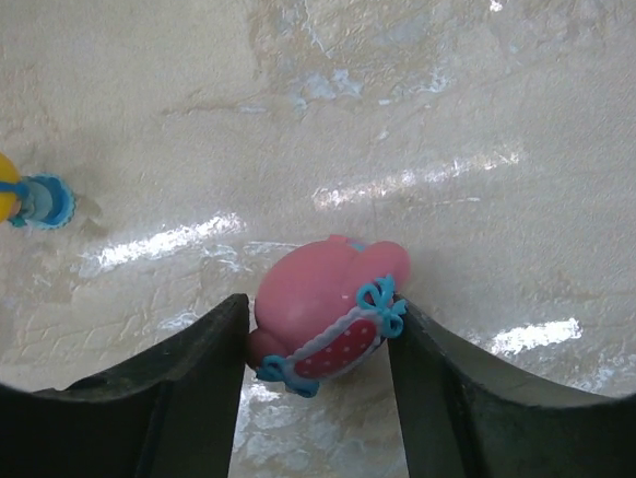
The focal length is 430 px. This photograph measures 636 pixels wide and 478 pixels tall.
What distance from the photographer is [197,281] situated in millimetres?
177

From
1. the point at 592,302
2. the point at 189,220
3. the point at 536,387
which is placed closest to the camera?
the point at 536,387

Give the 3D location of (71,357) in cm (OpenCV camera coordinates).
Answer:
(-10.7, 5.1, 18.4)

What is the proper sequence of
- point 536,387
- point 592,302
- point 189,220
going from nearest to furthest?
point 536,387 < point 592,302 < point 189,220

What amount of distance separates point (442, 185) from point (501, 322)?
56mm

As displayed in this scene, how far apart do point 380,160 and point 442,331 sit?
3.23 inches

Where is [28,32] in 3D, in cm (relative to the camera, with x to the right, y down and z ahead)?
(-12.8, -9.2, 19.3)

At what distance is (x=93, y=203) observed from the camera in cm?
18.5

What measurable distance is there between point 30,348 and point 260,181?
0.418 ft

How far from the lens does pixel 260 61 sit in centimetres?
17.6

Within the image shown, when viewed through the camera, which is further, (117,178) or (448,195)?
(117,178)

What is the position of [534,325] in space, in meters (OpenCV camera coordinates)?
(0.080, 0.032, 0.156)

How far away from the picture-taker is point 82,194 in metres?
0.19

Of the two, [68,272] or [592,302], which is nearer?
[592,302]

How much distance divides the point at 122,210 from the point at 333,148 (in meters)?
0.09

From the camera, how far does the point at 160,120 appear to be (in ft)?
0.60

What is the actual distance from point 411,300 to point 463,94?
0.263 ft

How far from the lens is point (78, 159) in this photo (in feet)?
0.61

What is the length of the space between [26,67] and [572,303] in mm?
247

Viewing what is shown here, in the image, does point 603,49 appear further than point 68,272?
No

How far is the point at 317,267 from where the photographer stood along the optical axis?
0.400 ft

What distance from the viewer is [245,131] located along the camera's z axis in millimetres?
176

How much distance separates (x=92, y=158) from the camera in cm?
18.6
